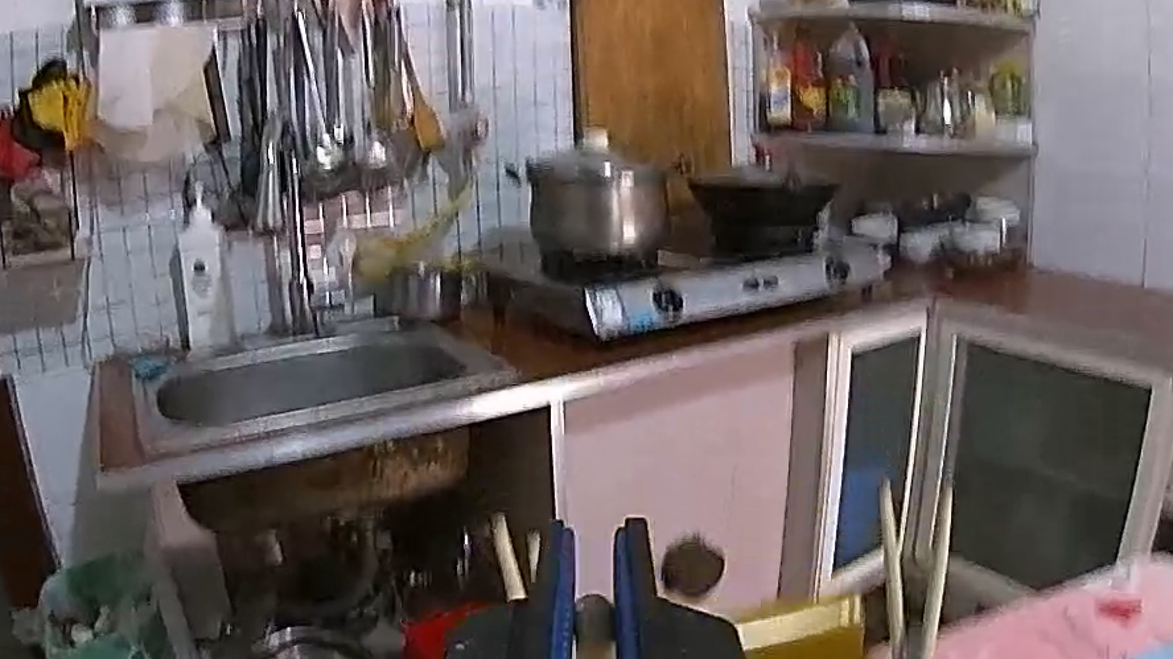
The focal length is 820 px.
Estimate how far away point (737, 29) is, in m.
1.917
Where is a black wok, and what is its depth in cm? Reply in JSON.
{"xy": [765, 206], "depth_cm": 153.2}
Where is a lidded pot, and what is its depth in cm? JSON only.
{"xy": [600, 200], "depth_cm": 133.0}
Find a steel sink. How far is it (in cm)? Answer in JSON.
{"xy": [316, 378], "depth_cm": 115.9}
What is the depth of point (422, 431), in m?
1.108
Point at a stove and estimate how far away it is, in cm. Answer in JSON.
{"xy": [699, 285], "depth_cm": 133.5}
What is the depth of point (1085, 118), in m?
1.720
